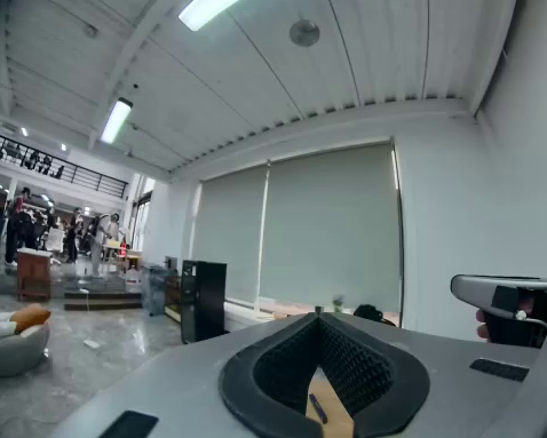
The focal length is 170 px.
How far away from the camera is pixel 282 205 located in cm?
229.0

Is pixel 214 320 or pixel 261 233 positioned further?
pixel 261 233

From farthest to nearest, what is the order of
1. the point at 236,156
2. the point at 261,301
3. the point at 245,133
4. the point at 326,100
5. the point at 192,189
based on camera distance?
the point at 192,189, the point at 236,156, the point at 245,133, the point at 261,301, the point at 326,100

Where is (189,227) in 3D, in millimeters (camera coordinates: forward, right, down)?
(3360, -1651, 145)

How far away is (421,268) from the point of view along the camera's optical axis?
3.606 ft

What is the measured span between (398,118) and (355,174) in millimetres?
810

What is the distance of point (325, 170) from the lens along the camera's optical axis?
2.033m

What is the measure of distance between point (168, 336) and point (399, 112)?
12.713 feet

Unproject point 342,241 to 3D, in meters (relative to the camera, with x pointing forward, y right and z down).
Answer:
(1.740, 0.736, 0.246)

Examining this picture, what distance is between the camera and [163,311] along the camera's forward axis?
2.659 metres

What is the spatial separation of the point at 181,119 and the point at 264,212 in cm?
177.7

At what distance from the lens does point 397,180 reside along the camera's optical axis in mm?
1523

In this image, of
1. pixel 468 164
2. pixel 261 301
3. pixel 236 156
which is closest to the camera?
pixel 468 164

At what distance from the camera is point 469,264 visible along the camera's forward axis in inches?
33.17

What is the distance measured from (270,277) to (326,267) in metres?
0.762

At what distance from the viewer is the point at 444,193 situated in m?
1.083

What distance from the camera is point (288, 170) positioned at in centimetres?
234.7

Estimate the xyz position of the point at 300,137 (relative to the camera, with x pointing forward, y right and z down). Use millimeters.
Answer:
(2139, 319, -1065)

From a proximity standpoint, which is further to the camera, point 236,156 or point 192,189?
point 192,189

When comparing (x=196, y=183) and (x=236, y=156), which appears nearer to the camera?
(x=236, y=156)

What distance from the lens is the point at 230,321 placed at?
2153 mm

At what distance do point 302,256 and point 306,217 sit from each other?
0.469m

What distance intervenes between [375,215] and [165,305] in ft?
11.631
